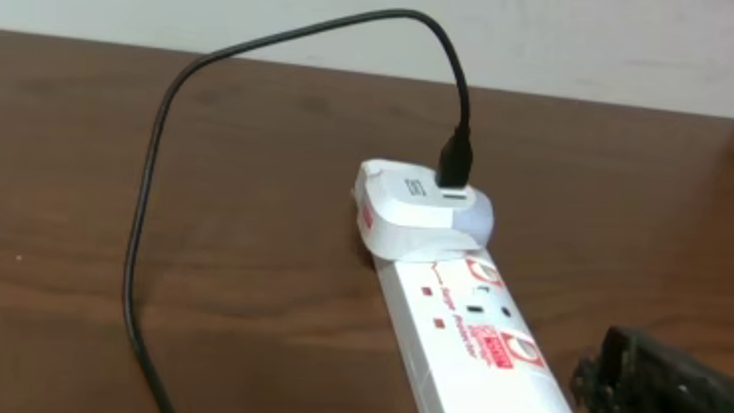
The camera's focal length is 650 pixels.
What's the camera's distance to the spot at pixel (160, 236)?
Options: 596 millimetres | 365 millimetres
365 millimetres
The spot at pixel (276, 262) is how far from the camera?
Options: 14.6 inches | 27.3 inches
14.6 inches
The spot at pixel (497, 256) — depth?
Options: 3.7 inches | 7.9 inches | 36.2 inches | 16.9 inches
16.9 inches
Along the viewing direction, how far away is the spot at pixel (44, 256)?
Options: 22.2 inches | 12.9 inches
12.9 inches
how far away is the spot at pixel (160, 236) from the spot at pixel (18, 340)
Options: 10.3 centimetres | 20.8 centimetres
10.3 centimetres
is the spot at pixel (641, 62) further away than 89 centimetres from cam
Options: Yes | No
No
